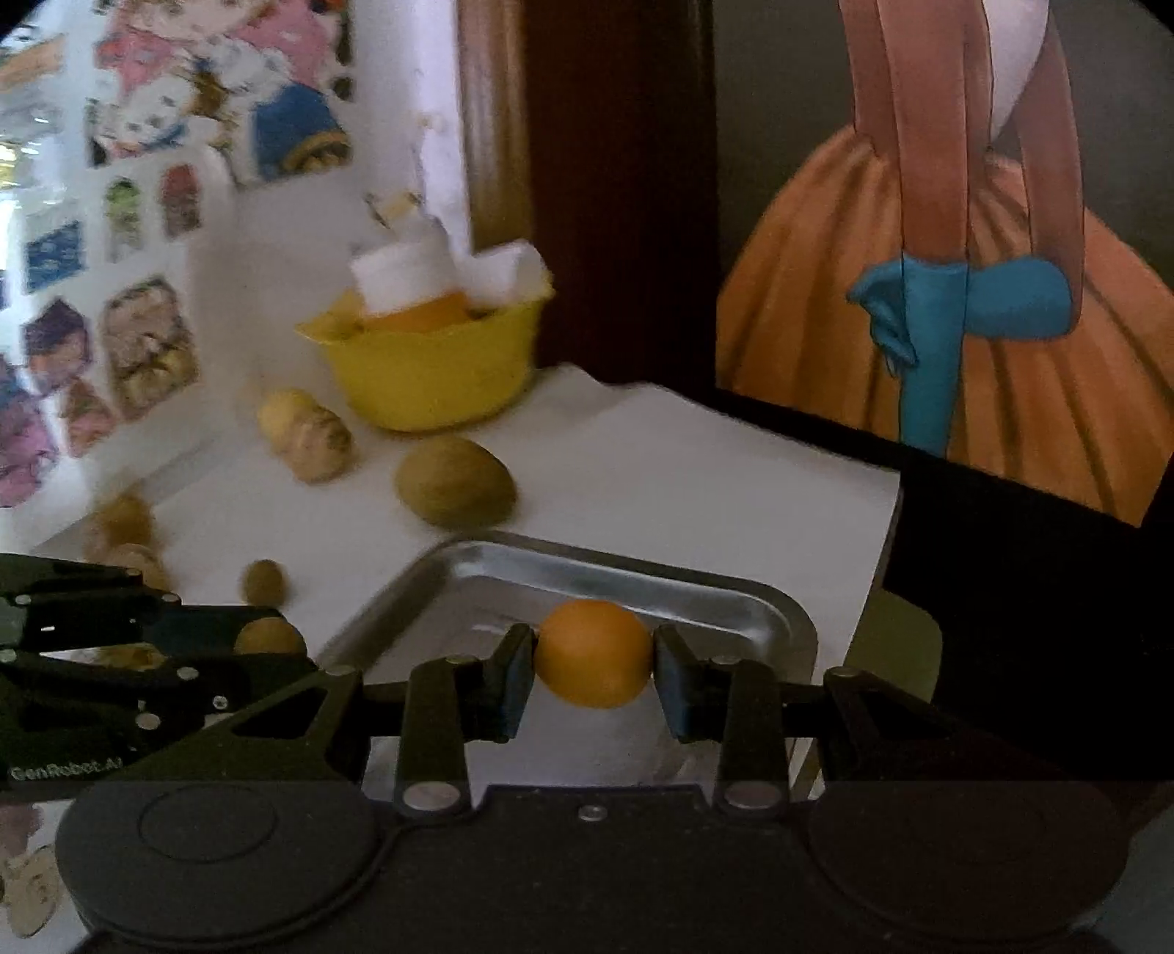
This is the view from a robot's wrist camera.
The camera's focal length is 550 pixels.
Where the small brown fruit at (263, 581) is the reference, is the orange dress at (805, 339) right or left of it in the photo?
right
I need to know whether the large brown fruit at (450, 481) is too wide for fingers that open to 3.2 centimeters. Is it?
yes
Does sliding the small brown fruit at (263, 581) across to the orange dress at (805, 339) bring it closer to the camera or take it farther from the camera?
farther
